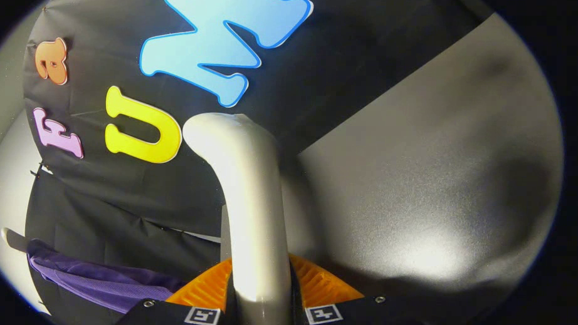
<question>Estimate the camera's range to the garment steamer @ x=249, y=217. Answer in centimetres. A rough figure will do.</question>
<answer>Along the camera's viewing axis, the garment steamer @ x=249, y=217 is 11 centimetres out.</answer>
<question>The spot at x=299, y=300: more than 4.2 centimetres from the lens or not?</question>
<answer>yes</answer>
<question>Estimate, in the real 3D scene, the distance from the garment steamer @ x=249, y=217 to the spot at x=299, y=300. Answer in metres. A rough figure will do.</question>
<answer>The Euclidean distance from the garment steamer @ x=249, y=217 to the spot at x=299, y=300 measures 0.06 metres.</answer>
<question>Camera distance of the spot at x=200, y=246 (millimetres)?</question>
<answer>Relative to the camera, the spot at x=200, y=246 sits at a depth of 991 millimetres.</answer>
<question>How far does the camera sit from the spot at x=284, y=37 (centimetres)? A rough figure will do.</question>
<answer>Seen from the camera, the spot at x=284, y=37 lies at a depth of 35 centimetres.</answer>
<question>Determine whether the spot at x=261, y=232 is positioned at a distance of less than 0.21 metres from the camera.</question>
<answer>yes</answer>
